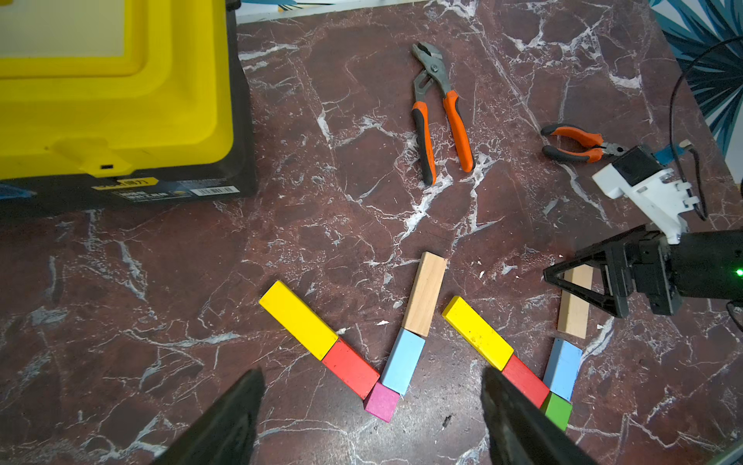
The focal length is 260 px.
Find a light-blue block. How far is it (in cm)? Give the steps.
Pixel: (408, 344)
Opposite edges: (389, 356), (415, 367)
Size in pixels = sqrt((415 - 389)**2 + (367 - 356)**2) = 28 px
True size ~ 3.2 cm
Depth = focal length * true size / size in pixels = 260 * 3.2 / 28 = 29.7 cm
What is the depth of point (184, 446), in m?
0.061
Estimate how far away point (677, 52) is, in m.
0.507
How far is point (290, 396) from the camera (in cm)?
28.4
